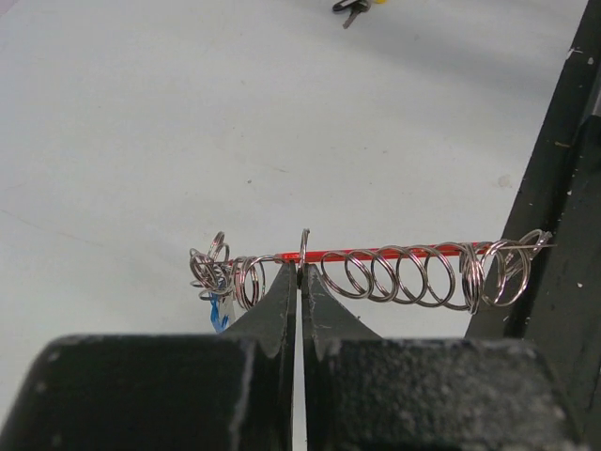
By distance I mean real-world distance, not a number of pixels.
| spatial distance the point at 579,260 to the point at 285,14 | 429 mm |
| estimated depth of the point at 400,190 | 368 mm |
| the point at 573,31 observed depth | 425 mm |
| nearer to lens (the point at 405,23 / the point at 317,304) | The point at 317,304 |
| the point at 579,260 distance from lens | 328 mm |
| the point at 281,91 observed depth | 423 mm |
